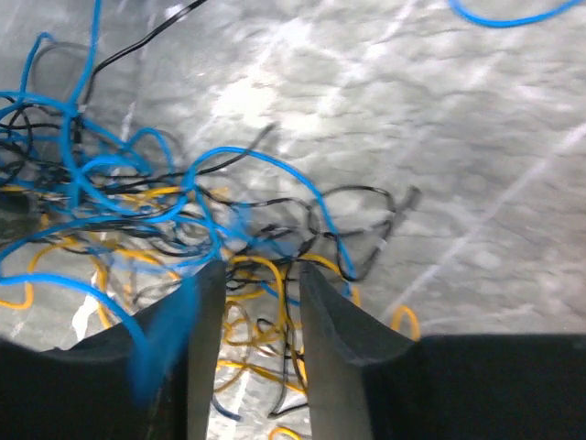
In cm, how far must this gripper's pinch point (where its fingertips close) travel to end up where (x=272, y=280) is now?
2.0

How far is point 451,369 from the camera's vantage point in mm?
32

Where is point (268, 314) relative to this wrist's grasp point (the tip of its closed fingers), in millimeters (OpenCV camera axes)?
(2, 23, 22)

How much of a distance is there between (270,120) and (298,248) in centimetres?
5.2

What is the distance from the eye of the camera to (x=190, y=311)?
9.2 centimetres

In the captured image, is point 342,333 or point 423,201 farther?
point 423,201

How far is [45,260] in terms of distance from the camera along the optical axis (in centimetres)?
17.5

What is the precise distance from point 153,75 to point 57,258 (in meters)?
0.093

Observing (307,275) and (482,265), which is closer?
(307,275)

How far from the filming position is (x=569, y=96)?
14.2 centimetres

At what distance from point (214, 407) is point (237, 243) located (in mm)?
82

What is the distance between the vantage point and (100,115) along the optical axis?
15.7 centimetres

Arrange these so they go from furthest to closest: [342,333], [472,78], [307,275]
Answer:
[472,78] > [307,275] > [342,333]

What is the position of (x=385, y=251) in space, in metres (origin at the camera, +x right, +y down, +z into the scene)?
(0.036, 0.013, 0.161)

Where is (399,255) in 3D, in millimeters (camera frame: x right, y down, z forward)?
(42, 14, 160)

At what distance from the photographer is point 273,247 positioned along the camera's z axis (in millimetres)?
164

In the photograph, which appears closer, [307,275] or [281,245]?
[307,275]

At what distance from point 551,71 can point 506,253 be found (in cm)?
6.7

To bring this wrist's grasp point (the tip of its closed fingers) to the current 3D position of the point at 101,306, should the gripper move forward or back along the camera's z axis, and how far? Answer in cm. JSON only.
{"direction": "forward", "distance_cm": 2.8}

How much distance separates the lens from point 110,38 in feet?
0.492

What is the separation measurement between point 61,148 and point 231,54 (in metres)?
0.078

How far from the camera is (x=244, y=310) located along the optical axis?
0.563 feet

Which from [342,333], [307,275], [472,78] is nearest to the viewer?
[342,333]

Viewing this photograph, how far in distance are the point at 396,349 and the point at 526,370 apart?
39 mm

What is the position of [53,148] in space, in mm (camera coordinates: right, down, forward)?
(-100, -30, 161)

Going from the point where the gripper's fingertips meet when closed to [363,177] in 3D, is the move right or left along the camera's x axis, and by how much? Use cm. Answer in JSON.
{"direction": "right", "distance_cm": 3.9}

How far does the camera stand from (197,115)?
15.4 centimetres
